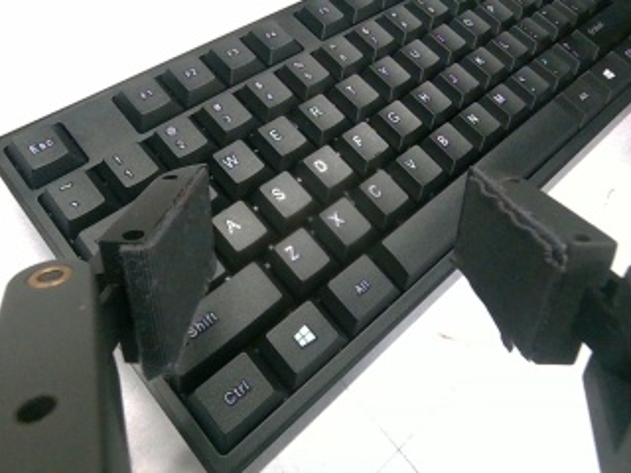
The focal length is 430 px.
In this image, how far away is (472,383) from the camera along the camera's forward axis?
0.142 metres

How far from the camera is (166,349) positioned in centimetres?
8.2

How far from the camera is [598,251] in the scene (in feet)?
0.248

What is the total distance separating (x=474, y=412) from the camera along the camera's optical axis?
0.138m

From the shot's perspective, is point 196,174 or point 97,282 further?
point 196,174

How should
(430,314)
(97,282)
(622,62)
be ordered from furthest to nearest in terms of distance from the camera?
(622,62) → (430,314) → (97,282)

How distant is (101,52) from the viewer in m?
0.180

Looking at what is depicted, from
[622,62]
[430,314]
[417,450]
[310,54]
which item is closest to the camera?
[417,450]

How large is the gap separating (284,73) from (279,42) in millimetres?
15

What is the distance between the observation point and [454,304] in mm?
154

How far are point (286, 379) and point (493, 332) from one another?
0.257 ft

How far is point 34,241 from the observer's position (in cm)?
14.0

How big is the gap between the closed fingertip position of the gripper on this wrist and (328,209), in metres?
0.032

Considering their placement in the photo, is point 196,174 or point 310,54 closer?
point 196,174

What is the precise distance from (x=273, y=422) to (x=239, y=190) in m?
0.071

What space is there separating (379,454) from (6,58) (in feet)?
0.674

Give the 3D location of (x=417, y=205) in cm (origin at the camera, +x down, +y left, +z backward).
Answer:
(-1.1, -3.6, -15.3)

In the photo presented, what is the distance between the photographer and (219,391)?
0.112m

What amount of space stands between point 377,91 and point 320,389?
0.115 metres

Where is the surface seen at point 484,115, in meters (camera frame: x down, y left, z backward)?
(-0.048, -0.067, -0.171)

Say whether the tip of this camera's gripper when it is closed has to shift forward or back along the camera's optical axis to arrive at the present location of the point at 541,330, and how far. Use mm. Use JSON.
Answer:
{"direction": "back", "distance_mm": 26}

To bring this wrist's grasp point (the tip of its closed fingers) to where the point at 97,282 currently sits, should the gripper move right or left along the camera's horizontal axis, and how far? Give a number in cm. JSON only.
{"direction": "left", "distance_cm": 4.3}

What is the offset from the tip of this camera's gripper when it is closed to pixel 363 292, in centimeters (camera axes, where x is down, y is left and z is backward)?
(2.2, -1.2, -2.3)

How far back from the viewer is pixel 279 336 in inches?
4.75

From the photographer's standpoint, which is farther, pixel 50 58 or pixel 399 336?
pixel 50 58

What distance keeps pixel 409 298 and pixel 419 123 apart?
2.69 inches

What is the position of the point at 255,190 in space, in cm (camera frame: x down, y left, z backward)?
(-1.5, 2.0, -14.0)
